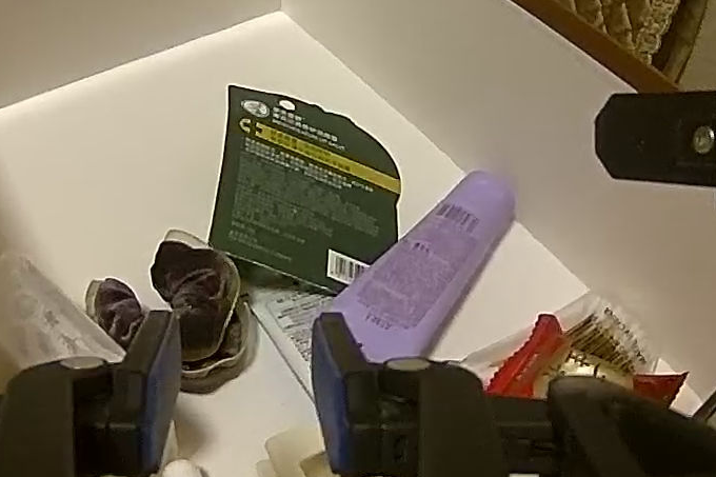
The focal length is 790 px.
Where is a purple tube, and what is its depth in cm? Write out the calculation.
Location: (424, 270)
Opposite edges: (404, 234), (464, 298)
Apparent span = sqrt((464 - 404)^2 + (298 - 234)^2) = 88 px
Real span ≈ 3.7 cm
Distance = focal length * real span / apparent span = 790 * 3.7 / 88 = 33.2 cm
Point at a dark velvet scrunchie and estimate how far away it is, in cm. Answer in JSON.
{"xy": [198, 285], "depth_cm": 29.7}
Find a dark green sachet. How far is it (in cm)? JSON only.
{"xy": [303, 185], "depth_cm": 34.7}
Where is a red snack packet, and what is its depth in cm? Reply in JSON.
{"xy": [530, 364], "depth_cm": 27.2}
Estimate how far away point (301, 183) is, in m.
0.346
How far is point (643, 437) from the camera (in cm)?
7.9
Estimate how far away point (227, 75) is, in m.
0.441
